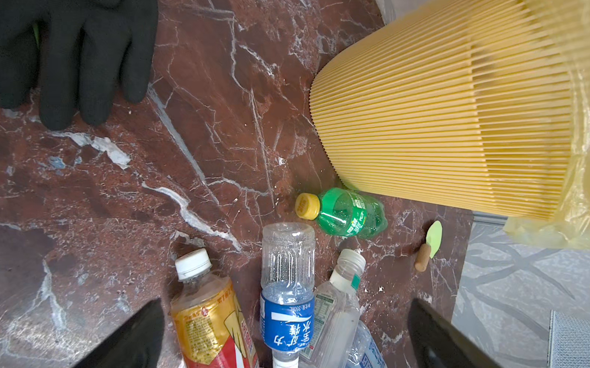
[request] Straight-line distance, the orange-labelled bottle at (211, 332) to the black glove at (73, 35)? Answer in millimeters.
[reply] 246 mm
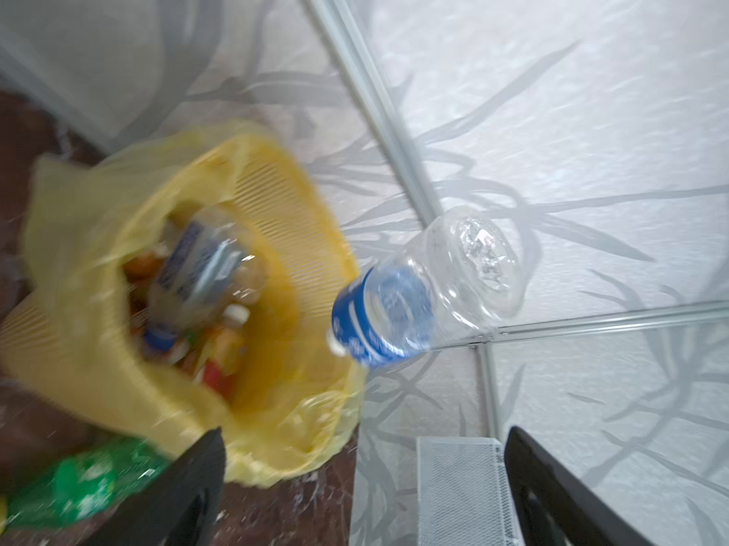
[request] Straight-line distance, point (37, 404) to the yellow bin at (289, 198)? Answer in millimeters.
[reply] 352 mm
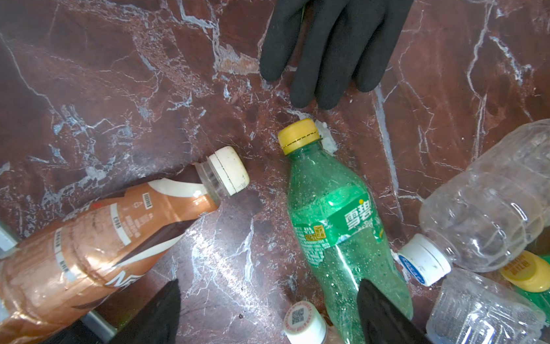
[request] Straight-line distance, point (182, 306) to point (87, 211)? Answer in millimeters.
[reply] 113 mm
